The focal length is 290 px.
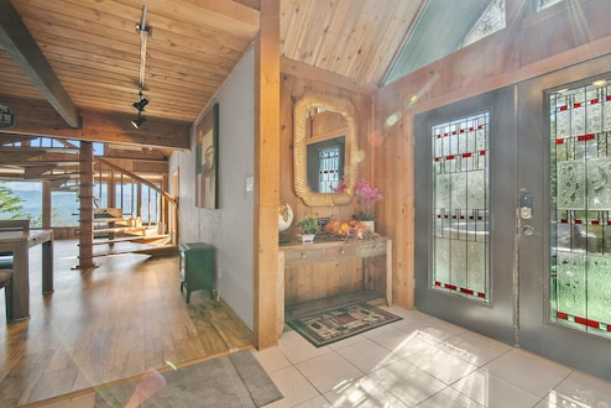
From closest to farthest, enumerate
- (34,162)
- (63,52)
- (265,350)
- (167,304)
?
1. (265,350)
2. (63,52)
3. (167,304)
4. (34,162)

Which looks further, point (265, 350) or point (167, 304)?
point (167, 304)

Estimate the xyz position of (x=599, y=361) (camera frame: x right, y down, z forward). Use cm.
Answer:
(196, 105, 184)

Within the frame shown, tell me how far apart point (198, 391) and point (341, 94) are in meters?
3.17

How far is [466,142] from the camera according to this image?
103 inches

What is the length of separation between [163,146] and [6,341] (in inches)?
142

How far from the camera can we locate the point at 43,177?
665cm

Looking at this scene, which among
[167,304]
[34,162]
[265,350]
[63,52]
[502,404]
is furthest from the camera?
[34,162]

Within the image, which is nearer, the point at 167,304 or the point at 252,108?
the point at 252,108

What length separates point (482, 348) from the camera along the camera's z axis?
2.25 metres

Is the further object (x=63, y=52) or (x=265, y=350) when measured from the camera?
(x=63, y=52)

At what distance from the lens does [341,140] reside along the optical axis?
11.1 ft

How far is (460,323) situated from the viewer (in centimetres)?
262

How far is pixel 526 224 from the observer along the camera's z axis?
220cm

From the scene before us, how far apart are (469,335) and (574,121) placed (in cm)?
186

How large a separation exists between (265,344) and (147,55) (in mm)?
2926

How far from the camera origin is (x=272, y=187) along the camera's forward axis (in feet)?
7.65

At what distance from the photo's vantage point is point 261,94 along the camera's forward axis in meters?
2.29

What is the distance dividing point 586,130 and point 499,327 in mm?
1625

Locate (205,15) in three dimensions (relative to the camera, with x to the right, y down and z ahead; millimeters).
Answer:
(-729, -1390, 2143)

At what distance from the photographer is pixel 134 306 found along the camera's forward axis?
332cm

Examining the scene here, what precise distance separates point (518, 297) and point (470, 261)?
1.49 ft

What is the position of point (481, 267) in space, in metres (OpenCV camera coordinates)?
(1.58, 0.57, 2.51)
